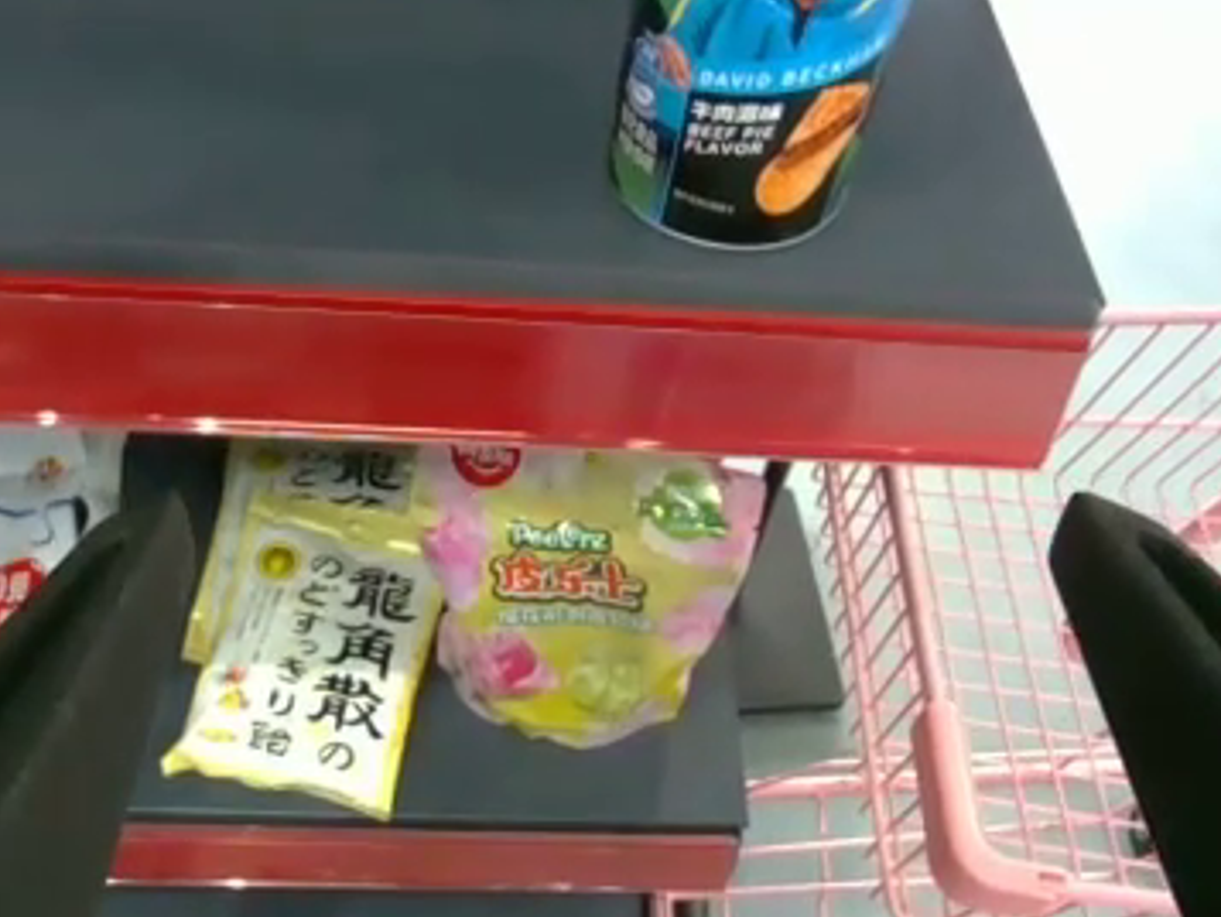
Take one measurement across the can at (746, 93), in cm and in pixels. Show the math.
Physical span ≈ 6.1 cm
Endpoints: (619, 79), (870, 107)
Apparent span = √((870 − 619)² + (107 − 79)²) = 253 px
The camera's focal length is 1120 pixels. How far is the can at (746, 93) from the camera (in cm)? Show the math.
Distance from the camera = focal length × physical span / apparent span = 1120 × 6.1 / 253 = 27.0 cm
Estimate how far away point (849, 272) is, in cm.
29.2
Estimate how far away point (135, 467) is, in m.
0.754
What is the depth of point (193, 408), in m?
0.295
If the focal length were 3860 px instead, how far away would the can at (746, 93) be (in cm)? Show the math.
Distance from the camera = focal length × physical span / apparent span = 3860 × 6.1 / 253 = 93.1 cm
